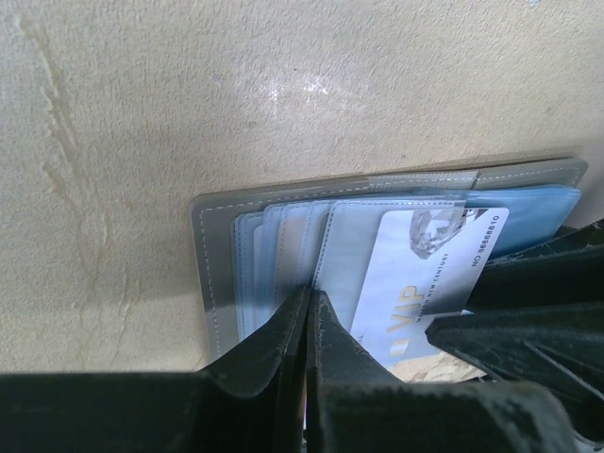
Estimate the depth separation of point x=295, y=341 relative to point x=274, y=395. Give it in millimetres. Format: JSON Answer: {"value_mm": 34}
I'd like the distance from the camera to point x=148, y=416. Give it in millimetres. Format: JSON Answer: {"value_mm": 32}
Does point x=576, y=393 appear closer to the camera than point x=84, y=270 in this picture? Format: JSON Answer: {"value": false}
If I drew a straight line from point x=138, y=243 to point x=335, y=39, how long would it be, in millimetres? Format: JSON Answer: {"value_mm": 81}
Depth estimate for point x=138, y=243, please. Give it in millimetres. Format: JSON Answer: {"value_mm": 124}
